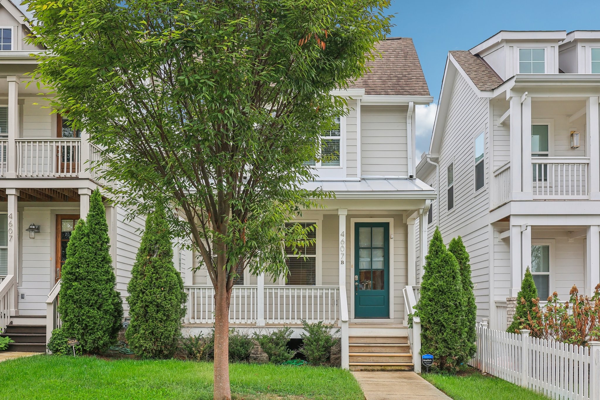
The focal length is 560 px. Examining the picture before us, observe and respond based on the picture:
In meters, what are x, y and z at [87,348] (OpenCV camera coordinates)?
(-3.89, 2.72, 10.18)

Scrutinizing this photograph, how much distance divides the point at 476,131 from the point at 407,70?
2.66m

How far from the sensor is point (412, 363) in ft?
34.3

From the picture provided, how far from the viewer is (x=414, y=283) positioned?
1241 centimetres

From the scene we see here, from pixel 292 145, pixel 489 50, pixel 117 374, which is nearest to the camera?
pixel 292 145

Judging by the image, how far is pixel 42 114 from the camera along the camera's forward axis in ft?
44.5

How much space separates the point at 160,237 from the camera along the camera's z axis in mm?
7801

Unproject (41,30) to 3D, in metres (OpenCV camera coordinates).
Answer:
(-2.89, -1.89, 6.23)

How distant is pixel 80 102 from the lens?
6.30 metres

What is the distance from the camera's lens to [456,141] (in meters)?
17.3

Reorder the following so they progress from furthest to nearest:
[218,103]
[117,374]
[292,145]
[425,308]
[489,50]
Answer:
[489,50] > [425,308] > [117,374] > [292,145] > [218,103]

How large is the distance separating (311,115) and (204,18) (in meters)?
1.89

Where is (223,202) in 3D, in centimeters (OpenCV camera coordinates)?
(-93, 2, 676)

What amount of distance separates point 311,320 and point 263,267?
532cm

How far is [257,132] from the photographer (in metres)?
6.54

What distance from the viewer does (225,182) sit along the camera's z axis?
718 centimetres

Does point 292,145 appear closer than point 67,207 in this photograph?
Yes

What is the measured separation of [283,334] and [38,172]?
6368mm

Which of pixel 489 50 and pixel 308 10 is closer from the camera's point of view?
pixel 308 10

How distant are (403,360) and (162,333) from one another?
14.9ft

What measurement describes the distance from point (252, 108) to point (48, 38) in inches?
93.9

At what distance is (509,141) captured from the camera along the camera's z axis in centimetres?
1373

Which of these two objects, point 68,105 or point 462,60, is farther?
point 462,60
